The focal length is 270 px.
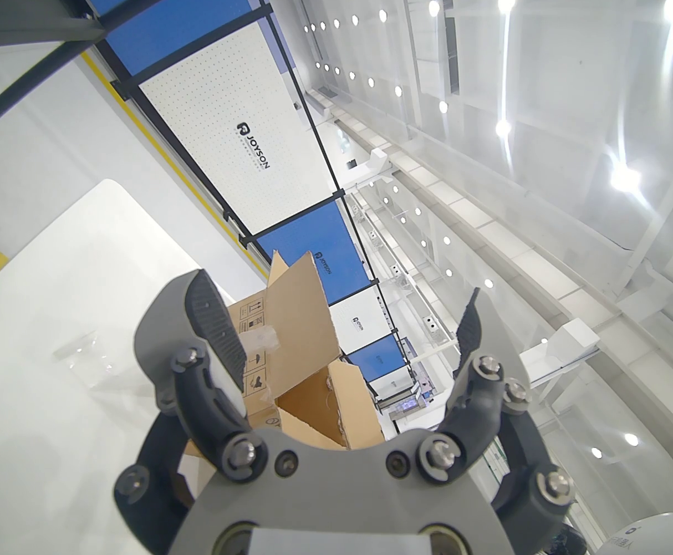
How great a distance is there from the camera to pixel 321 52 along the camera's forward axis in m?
8.46

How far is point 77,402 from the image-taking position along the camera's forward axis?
0.28 meters

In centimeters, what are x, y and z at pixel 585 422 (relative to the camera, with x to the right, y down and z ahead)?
(514.2, 302.4, 497.8)

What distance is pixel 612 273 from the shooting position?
162.83 inches

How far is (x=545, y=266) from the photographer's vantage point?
5.05 m

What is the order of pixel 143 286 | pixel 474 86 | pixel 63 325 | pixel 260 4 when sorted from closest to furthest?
pixel 63 325 < pixel 143 286 < pixel 260 4 < pixel 474 86

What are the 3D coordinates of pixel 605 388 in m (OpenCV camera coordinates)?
(4.855, 2.024, 4.317)

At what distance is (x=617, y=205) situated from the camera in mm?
3644

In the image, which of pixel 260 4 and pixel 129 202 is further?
pixel 260 4

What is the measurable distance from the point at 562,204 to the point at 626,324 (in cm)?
235.4

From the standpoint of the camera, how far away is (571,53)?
3.18 meters

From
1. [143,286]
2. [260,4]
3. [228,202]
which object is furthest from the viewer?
[228,202]

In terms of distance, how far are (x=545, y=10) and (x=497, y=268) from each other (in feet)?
14.66

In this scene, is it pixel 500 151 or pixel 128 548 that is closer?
pixel 128 548

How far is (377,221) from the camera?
824.7cm

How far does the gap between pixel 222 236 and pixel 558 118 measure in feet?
17.11

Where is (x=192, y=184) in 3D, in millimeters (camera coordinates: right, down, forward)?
(-1245, -807, 2267)

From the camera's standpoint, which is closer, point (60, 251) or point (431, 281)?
point (60, 251)

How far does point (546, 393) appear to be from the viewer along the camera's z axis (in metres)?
5.63

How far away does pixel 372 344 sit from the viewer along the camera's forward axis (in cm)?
455.7

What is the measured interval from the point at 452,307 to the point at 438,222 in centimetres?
240.6

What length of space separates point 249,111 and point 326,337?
7.638 ft

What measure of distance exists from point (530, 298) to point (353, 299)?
13.278 feet
